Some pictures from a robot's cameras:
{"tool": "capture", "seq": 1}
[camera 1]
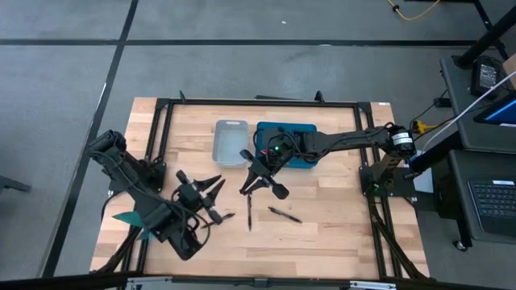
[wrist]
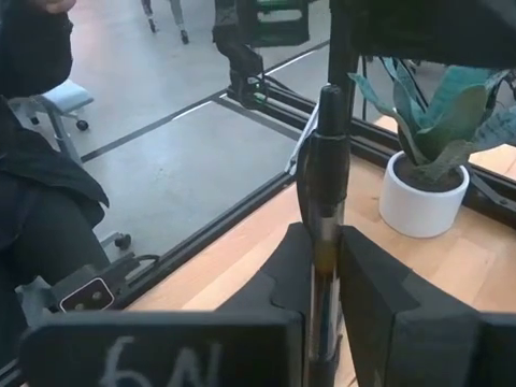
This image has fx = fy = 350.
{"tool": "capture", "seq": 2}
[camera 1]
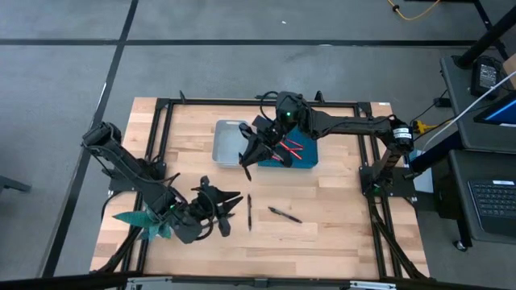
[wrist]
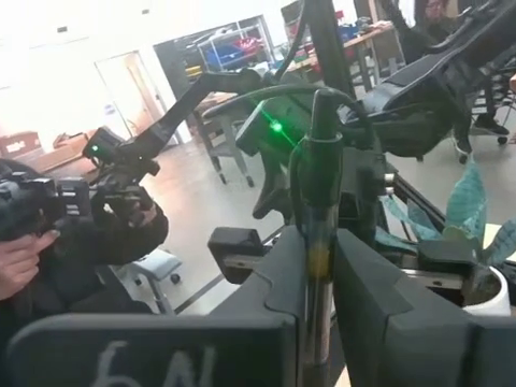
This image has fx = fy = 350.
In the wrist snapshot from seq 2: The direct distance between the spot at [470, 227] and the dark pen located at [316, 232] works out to 15.7 inches.
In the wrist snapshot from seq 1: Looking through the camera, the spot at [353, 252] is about 3.3 inches away.
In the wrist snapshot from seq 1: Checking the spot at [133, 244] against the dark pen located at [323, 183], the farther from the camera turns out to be the spot at [133, 244].
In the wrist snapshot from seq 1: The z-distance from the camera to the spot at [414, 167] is 16.1 inches.
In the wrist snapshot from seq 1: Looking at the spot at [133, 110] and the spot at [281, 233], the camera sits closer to the spot at [281, 233].
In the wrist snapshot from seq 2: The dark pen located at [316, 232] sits 3.7 inches from the camera.
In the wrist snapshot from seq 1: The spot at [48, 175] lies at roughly 25.7 inches from the camera.
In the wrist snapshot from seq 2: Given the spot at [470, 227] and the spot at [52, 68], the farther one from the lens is the spot at [52, 68].
